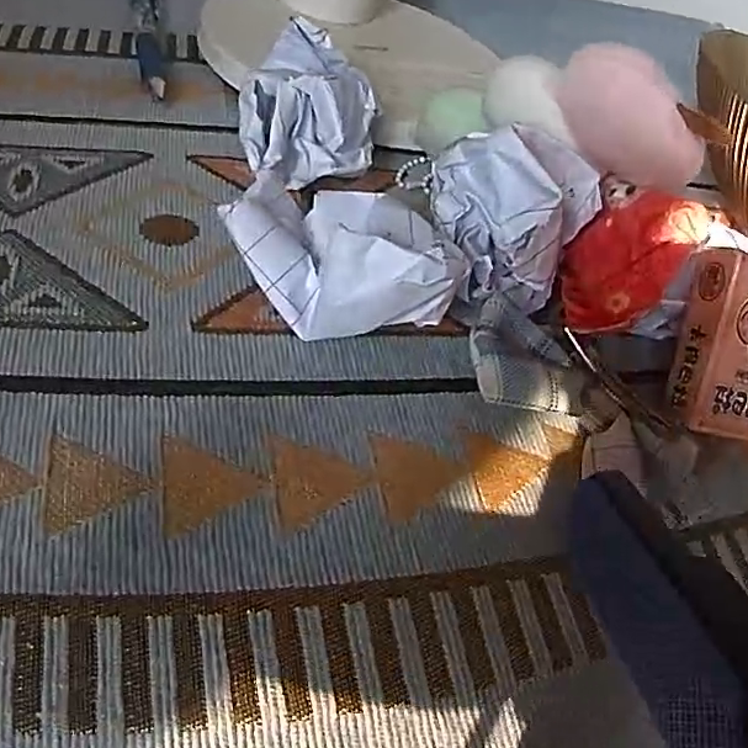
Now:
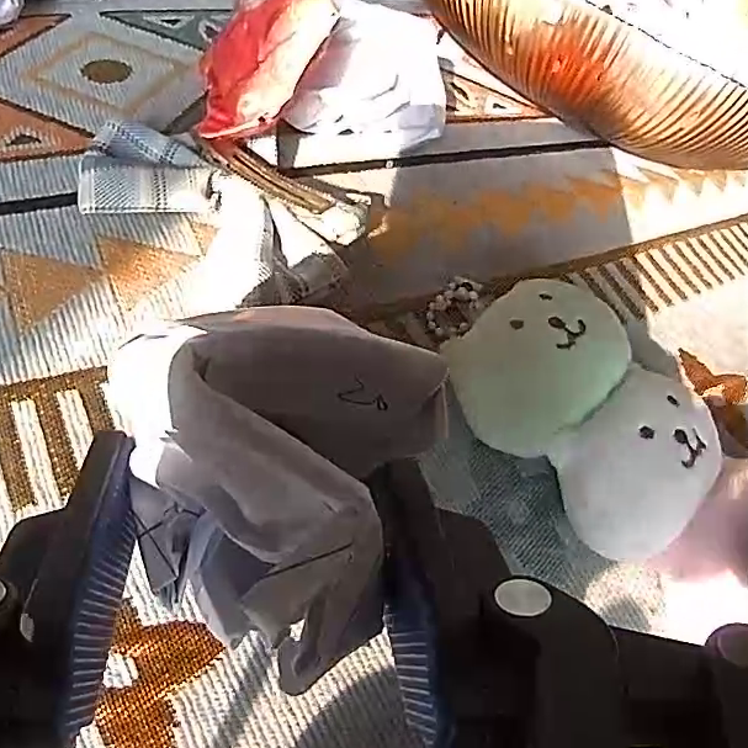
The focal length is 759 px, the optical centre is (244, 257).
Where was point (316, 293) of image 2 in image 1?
[651, 509]
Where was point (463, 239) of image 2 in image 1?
out of view
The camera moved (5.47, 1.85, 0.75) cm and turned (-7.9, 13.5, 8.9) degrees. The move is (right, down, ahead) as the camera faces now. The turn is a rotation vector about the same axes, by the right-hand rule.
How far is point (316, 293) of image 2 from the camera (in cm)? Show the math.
Match in image 1: (651, 509)
Lens distortion: too large to triangulate
Depth ≈ 20.0 cm
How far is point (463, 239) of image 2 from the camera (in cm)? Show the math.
Match in image 1: out of view, so can't triangulate
Depth ≈ 23.7 cm
